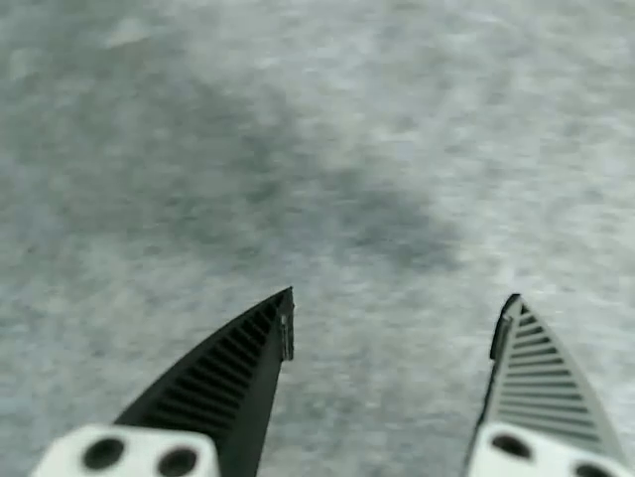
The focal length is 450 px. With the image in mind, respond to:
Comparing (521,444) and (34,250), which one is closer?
(521,444)

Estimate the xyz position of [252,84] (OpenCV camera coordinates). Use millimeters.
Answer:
(-19, -44, 128)

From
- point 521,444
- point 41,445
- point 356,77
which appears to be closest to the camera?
point 521,444

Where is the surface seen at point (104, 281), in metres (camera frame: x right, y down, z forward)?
(-0.066, 0.013, 0.139)

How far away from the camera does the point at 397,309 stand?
5.40 inches

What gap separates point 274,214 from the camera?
0.439 ft

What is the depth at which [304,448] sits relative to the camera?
145 millimetres

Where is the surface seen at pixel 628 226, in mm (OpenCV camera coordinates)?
(91, -4, 131)

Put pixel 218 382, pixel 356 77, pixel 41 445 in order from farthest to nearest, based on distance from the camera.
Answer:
1. pixel 41 445
2. pixel 356 77
3. pixel 218 382

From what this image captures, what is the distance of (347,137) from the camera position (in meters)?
0.130

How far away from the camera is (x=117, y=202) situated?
0.135 meters

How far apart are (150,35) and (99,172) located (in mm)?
42

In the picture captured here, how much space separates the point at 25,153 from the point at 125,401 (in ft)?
0.271

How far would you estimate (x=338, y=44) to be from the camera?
0.414 ft

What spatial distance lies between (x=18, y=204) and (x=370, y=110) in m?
0.109

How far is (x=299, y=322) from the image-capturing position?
5.47 inches

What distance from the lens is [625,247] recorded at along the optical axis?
13.2cm

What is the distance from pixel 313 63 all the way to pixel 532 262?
0.086 metres

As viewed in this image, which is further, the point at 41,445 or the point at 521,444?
the point at 41,445

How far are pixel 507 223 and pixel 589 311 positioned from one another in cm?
3.7

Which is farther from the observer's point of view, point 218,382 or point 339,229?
point 339,229

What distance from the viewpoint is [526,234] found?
0.433 feet

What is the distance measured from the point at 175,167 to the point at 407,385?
0.097 meters
